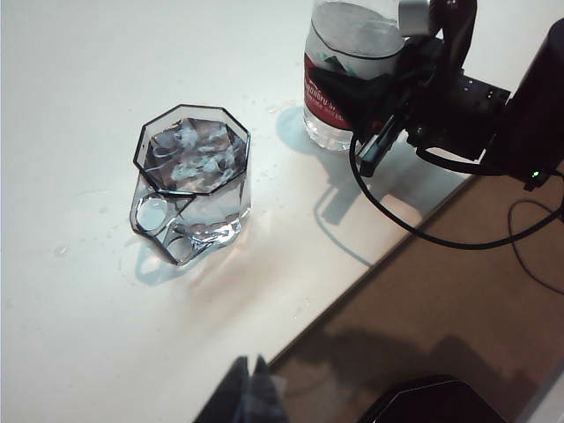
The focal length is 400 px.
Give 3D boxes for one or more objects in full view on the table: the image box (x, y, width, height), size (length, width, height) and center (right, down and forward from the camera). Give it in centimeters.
- clear glass mug: [130, 105, 120, 160]; [10.0, 7.8, 10.0]; [-6.4, -1.0, 32.4] cm

